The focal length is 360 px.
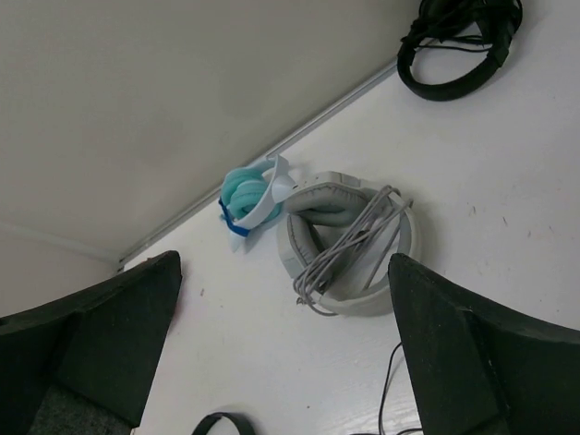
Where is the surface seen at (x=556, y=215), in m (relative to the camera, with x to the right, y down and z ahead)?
(0.276, -0.002, 0.366)

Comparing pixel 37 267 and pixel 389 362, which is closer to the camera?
pixel 389 362

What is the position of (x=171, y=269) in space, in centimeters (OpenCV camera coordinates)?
(-4.5, 2.0, 13.9)

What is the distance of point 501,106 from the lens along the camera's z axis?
454 mm

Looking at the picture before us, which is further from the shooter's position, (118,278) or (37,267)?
(37,267)

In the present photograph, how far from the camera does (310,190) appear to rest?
0.480m

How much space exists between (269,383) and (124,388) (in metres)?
0.453

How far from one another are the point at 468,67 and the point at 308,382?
490 mm

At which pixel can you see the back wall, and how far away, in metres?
(132,88), 0.608 metres

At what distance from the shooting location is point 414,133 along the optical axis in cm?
52.7

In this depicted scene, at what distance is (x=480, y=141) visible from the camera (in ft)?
1.487

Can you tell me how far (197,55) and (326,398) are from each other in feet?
1.758

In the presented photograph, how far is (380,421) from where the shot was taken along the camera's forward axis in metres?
0.398

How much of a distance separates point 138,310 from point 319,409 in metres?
0.408

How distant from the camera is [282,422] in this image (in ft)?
1.565

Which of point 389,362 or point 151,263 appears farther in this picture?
point 389,362

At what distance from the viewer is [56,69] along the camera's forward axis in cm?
56.4

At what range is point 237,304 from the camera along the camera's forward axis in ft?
2.044
